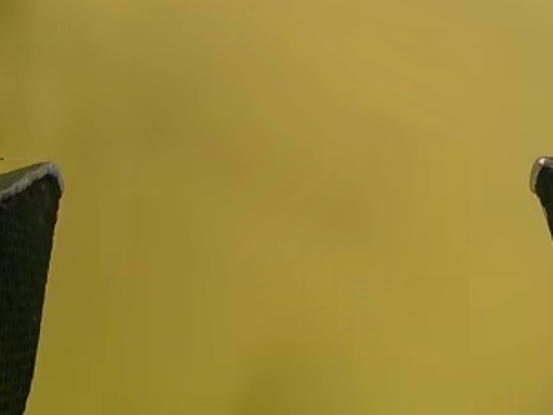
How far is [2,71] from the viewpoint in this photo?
166mm

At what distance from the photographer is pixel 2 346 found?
0.078 meters

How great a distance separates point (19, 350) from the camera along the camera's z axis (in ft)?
0.275

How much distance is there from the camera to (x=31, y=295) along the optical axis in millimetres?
90

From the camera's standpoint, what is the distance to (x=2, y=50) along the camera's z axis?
0.554 ft

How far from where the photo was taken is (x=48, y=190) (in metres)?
0.098

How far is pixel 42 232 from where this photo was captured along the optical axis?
95 millimetres
